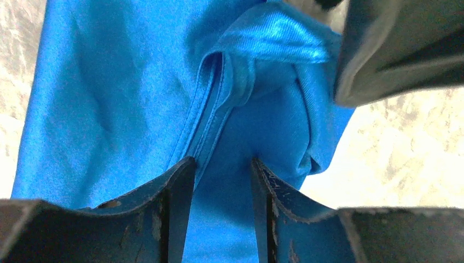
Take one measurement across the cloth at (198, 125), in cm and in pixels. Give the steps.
Real size ≈ 17.5 cm
Endpoints: (31, 93), (334, 151)
Apparent size = √((334 − 31)² + (151 − 93)²) = 309 px
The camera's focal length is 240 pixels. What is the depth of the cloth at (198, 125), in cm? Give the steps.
Distance from the camera = focal length × real size ÷ apparent size = 240 × 17.5 ÷ 309 = 13.6 cm
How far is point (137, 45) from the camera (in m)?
0.14
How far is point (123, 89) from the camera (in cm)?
14.0
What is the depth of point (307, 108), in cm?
13.7
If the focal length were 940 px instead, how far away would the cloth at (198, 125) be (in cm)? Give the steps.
Distance from the camera = focal length × real size ÷ apparent size = 940 × 17.5 ÷ 309 = 53.2 cm
